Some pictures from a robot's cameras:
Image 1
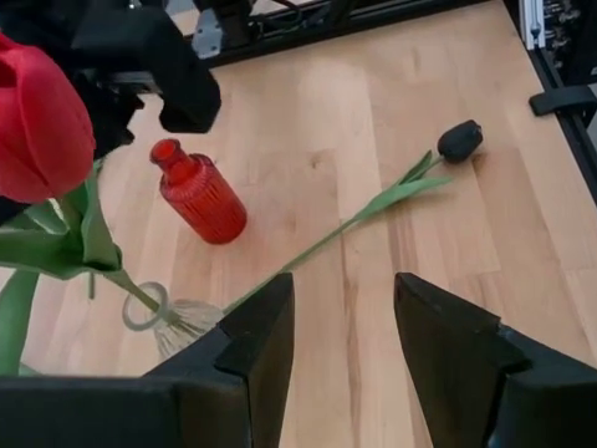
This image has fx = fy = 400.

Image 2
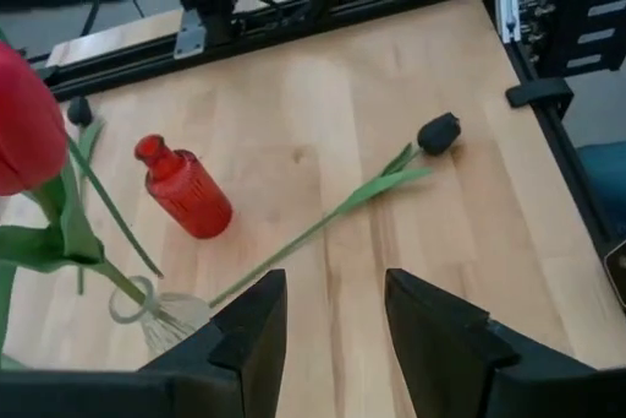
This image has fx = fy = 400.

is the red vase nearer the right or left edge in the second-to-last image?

Left.

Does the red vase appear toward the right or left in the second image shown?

Left.

